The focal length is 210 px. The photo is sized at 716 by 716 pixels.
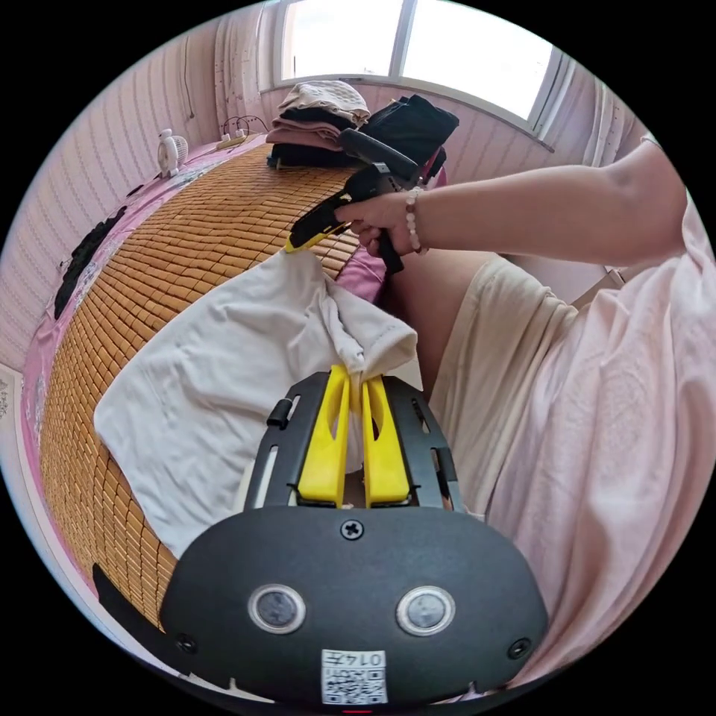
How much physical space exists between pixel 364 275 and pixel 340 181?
356mm

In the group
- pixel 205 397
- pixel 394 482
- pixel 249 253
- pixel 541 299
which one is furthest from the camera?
pixel 249 253

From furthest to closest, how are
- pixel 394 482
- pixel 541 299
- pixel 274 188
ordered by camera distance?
pixel 274 188 > pixel 541 299 > pixel 394 482

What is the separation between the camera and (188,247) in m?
0.33

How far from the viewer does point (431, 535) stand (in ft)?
0.14

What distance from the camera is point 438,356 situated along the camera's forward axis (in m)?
0.25

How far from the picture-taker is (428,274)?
10.37 inches

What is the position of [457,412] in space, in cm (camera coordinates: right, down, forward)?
(9.5, 4.6, 19.0)

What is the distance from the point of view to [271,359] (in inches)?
9.29

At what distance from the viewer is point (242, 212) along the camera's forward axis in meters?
0.36

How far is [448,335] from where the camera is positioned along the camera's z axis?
230mm

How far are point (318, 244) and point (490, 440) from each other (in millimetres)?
375

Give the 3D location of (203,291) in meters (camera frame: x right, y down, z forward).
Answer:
(-0.256, -0.119, 0.278)

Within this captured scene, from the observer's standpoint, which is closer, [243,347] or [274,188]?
[243,347]

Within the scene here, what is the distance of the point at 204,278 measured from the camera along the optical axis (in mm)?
291

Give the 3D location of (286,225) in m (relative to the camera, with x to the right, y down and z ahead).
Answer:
(-0.145, -0.273, 0.348)

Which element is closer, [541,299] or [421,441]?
[421,441]

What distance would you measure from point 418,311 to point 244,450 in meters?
0.29

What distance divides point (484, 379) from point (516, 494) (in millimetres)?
102

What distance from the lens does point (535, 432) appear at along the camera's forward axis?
0.12 meters

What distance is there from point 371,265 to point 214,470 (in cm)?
38.1

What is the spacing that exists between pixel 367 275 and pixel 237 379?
0.25m

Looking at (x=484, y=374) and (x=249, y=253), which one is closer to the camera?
(x=484, y=374)
